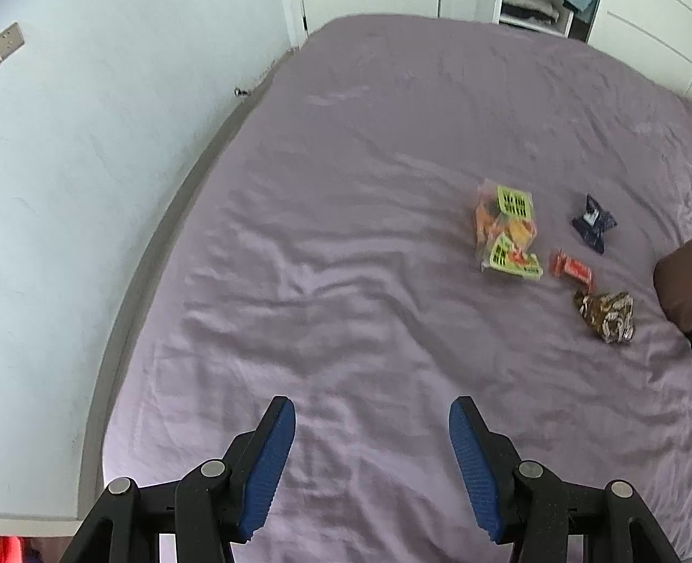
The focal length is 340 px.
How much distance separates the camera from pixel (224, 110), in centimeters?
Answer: Pixel (224, 110) sits about 131.7cm away.
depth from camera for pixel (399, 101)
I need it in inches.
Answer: Roughly 19.7in from the viewpoint.
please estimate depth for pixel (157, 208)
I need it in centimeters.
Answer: It's 106.2cm away.
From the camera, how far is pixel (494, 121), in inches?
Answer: That's 18.4in.
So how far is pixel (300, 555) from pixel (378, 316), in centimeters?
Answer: I'd say 22.6cm.
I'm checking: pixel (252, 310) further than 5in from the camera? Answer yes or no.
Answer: yes
